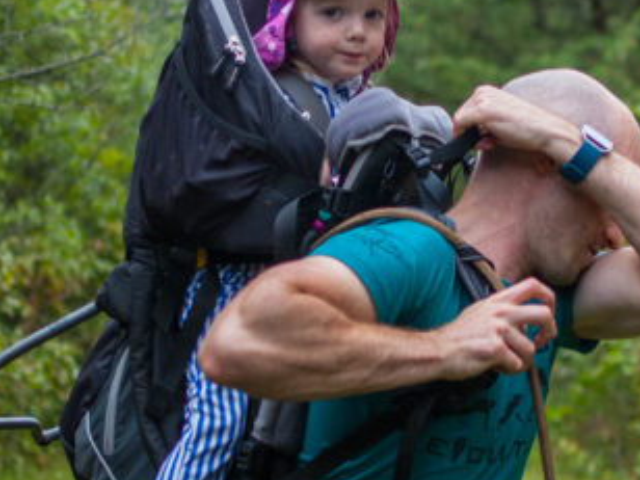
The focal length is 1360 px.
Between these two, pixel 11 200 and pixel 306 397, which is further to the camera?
pixel 11 200

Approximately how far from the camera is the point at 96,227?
10.5 m

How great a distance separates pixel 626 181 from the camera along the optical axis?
254cm

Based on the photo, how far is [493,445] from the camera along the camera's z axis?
260cm

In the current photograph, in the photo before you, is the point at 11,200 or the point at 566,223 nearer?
the point at 566,223

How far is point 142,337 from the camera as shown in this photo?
9.76ft

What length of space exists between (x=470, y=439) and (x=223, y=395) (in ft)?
1.81

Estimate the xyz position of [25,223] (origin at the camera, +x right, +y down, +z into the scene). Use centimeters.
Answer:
(-188, -11, 887)

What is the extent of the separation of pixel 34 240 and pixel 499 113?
665 centimetres

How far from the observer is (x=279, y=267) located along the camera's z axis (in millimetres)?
2263

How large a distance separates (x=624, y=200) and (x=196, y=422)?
988 millimetres

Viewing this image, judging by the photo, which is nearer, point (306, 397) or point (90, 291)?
point (306, 397)

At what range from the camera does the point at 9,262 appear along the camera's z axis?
796 cm

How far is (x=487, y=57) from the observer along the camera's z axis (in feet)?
69.0

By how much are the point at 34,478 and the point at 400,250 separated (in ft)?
23.1

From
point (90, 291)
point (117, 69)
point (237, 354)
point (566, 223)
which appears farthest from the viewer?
point (90, 291)

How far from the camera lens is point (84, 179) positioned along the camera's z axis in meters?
9.74

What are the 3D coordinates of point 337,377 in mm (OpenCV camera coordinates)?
(29, 224, 2228)

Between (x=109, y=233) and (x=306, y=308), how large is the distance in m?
8.26

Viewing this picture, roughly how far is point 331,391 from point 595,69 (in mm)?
17984

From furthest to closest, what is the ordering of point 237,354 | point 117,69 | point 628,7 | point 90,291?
point 628,7, point 90,291, point 117,69, point 237,354

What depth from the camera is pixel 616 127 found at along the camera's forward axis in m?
2.70

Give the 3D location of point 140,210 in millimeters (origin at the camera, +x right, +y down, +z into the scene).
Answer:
(-387, -63, 2969)
